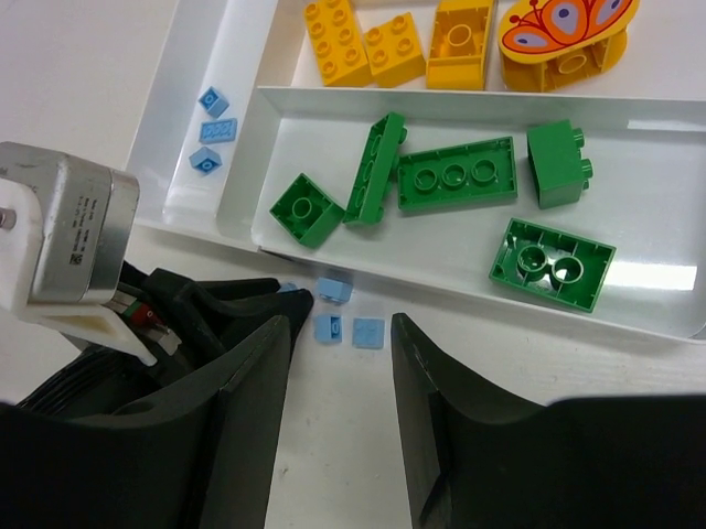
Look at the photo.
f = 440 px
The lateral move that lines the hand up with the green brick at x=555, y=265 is 9.9 cm to the right.
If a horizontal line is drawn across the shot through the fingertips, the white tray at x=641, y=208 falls above it.
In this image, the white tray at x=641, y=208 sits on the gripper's right.
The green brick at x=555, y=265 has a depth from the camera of 20.2 cm.
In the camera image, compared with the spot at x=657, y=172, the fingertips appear lower.
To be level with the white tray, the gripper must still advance 7.6 cm.
